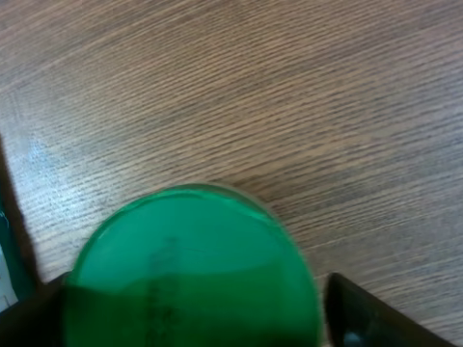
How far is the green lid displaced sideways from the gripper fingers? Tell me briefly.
0.3 cm to the left or so.
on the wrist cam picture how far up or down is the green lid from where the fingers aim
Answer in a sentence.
The green lid is 1.4 cm up.
